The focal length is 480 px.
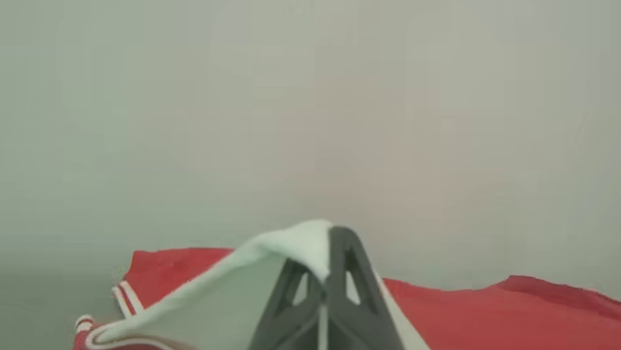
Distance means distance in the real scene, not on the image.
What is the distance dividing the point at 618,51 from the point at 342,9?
0.345m

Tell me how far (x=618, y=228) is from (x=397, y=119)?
0.394 meters

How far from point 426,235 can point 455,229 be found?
0.130ft

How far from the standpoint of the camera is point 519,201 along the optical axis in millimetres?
619

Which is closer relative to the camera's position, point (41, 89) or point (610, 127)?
point (41, 89)

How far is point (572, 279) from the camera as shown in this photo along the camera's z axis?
0.685 metres

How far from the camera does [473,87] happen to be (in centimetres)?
55.3

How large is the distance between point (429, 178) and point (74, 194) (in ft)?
1.313

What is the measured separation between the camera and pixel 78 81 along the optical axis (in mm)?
467

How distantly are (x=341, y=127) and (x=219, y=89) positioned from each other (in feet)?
0.446

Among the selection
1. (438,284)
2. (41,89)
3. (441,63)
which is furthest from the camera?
(438,284)

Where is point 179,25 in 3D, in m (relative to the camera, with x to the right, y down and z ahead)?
(-0.123, -0.141, 0.471)

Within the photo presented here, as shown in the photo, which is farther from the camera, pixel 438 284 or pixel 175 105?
pixel 438 284

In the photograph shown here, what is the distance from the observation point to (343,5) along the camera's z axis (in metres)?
0.495

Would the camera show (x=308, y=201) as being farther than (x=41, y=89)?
Yes

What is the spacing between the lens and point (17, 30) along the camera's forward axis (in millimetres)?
444

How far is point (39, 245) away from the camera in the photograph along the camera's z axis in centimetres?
50.9

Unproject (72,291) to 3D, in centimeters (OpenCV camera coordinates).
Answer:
(-18.5, 9.0, 36.3)

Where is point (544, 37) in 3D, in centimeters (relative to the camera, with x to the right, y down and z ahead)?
(26.5, -15.4, 55.1)

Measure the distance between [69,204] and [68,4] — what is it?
0.642 feet

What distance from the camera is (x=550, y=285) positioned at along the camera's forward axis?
47.6 centimetres

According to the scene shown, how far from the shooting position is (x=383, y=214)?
0.584m

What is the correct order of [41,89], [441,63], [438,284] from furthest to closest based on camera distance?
[438,284], [441,63], [41,89]
